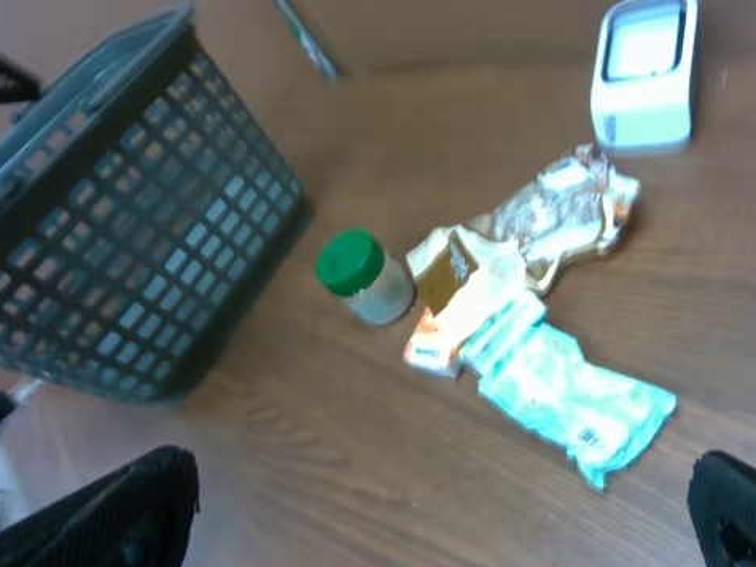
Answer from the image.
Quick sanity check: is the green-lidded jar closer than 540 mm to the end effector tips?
Yep

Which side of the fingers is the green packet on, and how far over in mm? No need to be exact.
Should be 97 mm right.

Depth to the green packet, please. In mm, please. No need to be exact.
It's roughly 355 mm from the lens.

